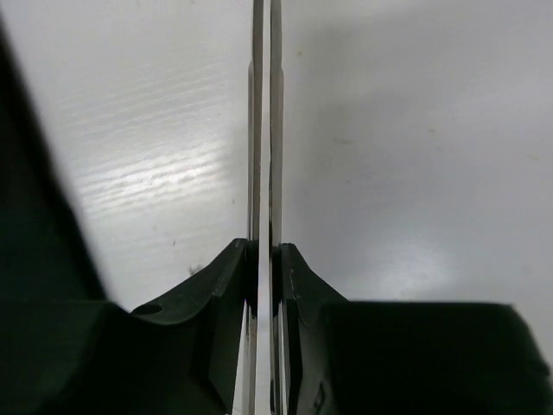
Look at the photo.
Estimate the distance between the camera and the tong blades at x=276, y=130. Answer in a sentence.
The camera is 7.4 inches from the tong blades at x=276, y=130.
Depth of the point at x=408, y=363 from the viewer? Tell me briefly.
1.2 inches.
Depth reading at the point at x=62, y=248? Tell me briefly.
Depth: 7.5 inches.
How far does the point at x=398, y=86 lie from the point of view of this shot? Tell me briefly.
Looks like 7.2 inches.
